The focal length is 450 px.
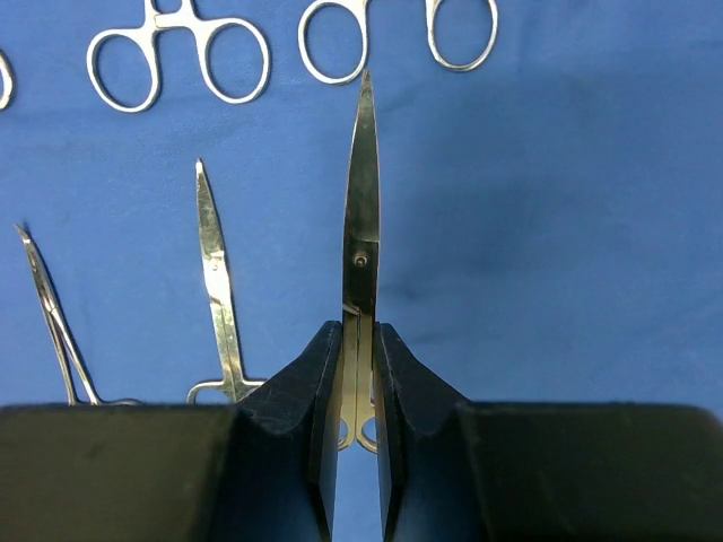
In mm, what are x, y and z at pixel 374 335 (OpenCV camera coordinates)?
(5, 20, 135)

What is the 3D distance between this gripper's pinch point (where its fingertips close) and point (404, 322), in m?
0.066

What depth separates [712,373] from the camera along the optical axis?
0.218 meters

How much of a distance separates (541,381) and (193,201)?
0.186 metres

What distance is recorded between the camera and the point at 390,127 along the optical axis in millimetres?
182

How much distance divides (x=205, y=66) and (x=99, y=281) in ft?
0.359

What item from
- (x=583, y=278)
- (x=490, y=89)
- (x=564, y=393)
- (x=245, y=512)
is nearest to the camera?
(x=245, y=512)

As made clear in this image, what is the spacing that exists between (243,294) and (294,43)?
10.9 cm

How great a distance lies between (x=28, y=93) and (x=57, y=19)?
0.032 meters

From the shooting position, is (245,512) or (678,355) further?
(678,355)

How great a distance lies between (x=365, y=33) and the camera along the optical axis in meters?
0.168

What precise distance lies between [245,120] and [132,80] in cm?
4.7

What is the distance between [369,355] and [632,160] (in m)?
0.140

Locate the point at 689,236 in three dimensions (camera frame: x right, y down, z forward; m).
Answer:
(0.147, -0.015, 0.195)

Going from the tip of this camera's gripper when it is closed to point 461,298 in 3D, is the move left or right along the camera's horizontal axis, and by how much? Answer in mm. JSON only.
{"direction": "right", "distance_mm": 50}

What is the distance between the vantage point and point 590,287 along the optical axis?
0.204 metres

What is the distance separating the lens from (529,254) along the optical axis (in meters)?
0.199

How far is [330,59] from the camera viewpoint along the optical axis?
0.568 ft

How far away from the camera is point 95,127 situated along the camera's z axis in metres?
0.183

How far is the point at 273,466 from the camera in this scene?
0.049 meters

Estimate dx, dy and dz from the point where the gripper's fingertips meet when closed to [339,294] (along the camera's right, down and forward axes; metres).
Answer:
(-0.006, -0.007, 0.057)

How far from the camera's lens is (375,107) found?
0.588 ft

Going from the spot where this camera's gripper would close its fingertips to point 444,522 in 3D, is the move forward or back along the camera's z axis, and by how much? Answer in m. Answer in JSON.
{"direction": "back", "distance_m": 0.109}

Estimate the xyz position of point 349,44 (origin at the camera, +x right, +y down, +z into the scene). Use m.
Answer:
(-0.004, -0.087, 0.171)

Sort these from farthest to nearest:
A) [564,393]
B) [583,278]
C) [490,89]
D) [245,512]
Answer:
[564,393] > [583,278] > [490,89] > [245,512]

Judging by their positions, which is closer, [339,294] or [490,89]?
[490,89]

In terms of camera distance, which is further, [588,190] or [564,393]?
[564,393]
